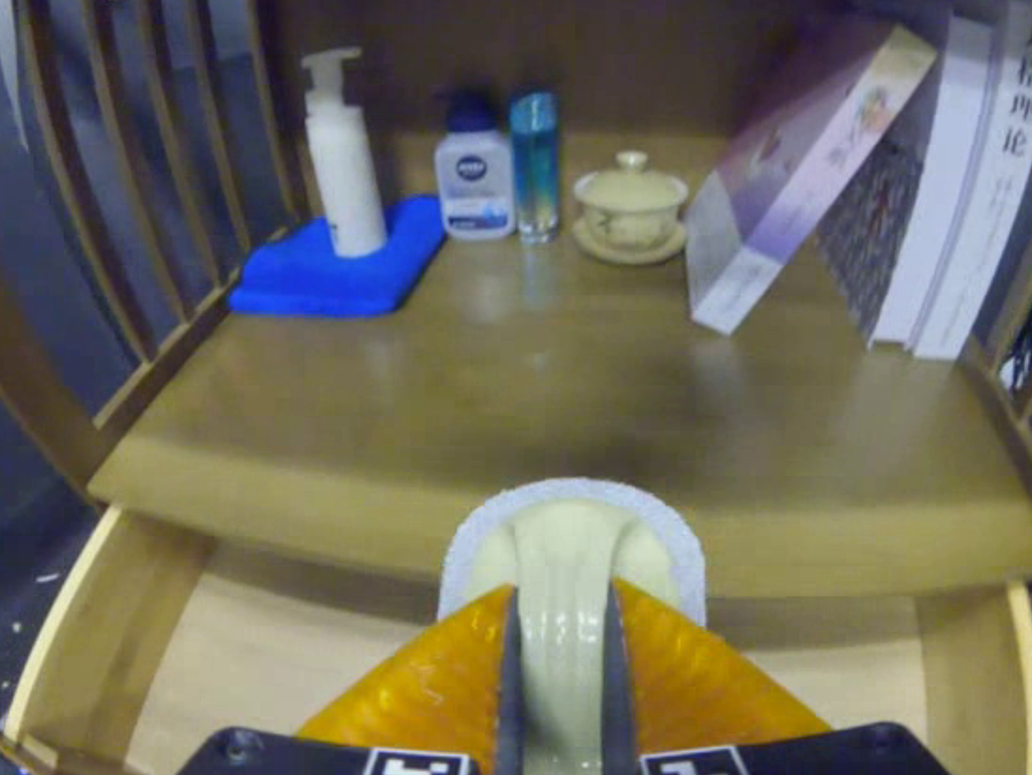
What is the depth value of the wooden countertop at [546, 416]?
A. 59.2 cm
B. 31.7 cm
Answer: B
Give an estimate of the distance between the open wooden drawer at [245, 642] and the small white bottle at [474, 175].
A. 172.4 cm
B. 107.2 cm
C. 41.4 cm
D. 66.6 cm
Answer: C
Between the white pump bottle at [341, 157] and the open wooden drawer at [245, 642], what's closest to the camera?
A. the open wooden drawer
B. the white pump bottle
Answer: A
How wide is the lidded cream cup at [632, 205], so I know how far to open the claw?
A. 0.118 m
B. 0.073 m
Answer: B
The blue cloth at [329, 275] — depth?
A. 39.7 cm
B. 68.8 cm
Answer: A
